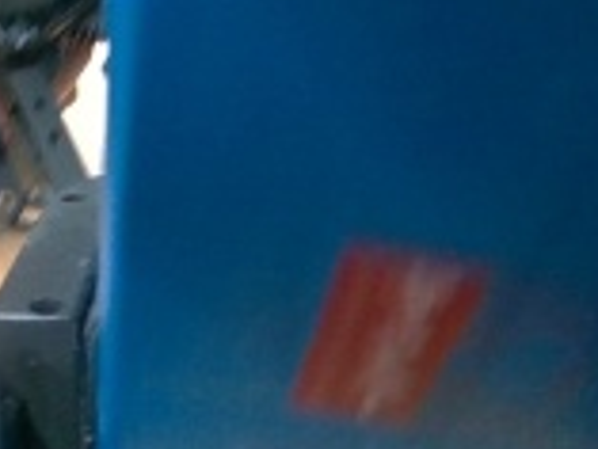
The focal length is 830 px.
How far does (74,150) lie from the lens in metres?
0.23

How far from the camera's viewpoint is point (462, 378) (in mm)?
54

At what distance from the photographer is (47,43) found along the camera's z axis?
21.4 cm

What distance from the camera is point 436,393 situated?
55 millimetres

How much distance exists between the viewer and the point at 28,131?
0.729 ft

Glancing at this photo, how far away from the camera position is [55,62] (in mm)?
223

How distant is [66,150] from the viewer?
227 millimetres
